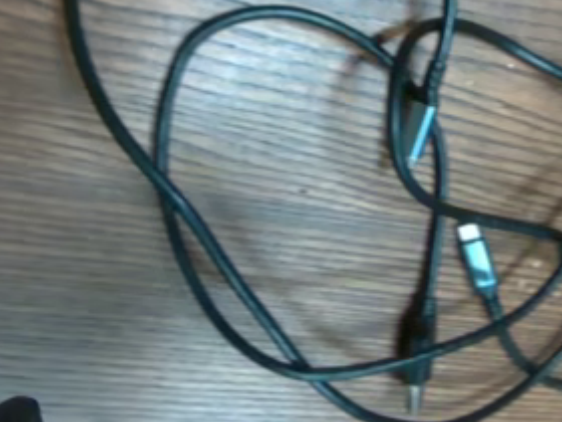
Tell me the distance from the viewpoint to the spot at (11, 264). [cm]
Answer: It's about 23.4 cm away.
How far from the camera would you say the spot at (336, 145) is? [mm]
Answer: It's about 248 mm away.
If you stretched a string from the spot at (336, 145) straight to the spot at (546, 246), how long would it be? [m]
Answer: Just about 0.108 m.
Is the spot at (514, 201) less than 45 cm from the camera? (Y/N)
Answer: Y
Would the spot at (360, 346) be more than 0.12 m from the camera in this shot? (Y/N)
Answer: Y
